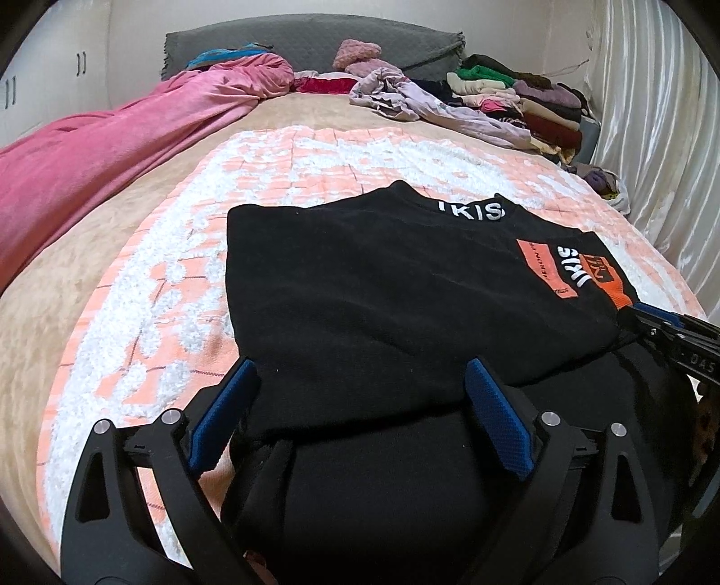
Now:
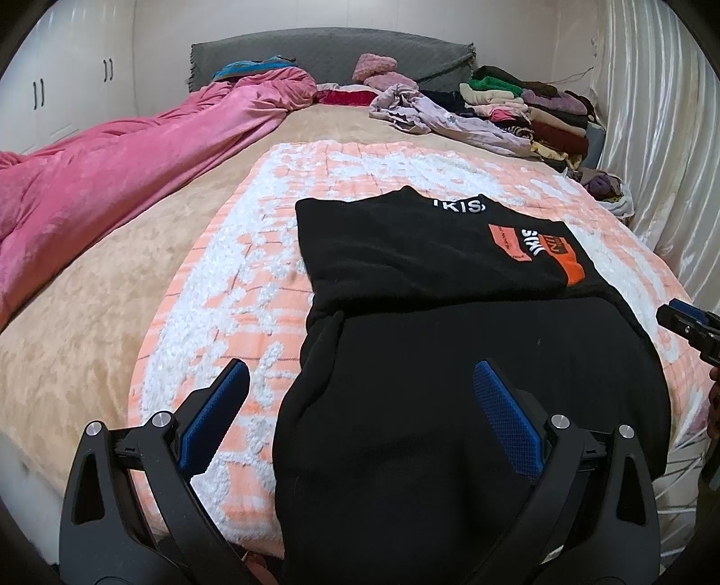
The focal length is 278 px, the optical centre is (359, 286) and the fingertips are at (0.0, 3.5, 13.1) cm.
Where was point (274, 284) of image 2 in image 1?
[183, 363]
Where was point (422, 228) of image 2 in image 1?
[427, 250]
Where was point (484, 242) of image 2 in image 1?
[520, 271]
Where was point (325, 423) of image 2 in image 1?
out of view
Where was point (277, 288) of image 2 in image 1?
[187, 372]
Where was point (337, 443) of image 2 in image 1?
out of view
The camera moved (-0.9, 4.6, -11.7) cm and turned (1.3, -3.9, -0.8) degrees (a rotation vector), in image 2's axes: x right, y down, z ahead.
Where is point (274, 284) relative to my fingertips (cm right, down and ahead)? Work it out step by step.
Match in image 1: (183, 363)
Lens distortion: too large to triangulate
Depth by eye ≈ 24.8 cm
Right of the camera ≈ -7.9 cm
Down from the camera ≈ -0.2 cm
From the fingertips = (right, down, depth) − fingertips = (-7.9, -0.2, 24.8) − (0.0, 3.5, 13.1) = (-7.9, -3.7, 11.7) cm
Is that point where the fingertips would close? no
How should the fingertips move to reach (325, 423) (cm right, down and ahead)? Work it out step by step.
Match in image 1: out of view, so can't triangulate
Depth by eye ≈ 14.8 cm
Right of the camera ≈ -2.0 cm
Down from the camera ≈ 8.0 cm
From the fingertips = (right, down, depth) − fingertips = (-2.0, 8.0, 14.8) − (0.0, 3.5, 13.1) = (-2.0, 4.5, 1.7) cm
Is that point where the fingertips would close? no
